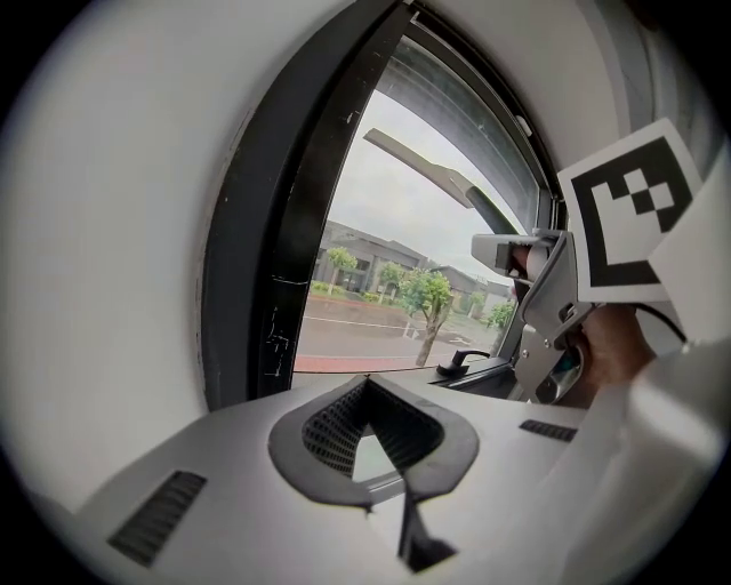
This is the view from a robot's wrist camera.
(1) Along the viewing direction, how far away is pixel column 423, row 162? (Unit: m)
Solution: 0.211 meters, roughly.
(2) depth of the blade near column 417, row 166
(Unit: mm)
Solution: It's about 216 millimeters away.
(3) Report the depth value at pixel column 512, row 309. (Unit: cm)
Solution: Estimated at 57.6 centimeters.
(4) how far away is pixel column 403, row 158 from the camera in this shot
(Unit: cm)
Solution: Roughly 20.8 centimeters from the viewpoint.
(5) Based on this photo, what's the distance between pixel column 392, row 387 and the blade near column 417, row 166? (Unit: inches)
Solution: It's about 10.9 inches.
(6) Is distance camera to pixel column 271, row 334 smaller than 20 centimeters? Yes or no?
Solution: Yes.
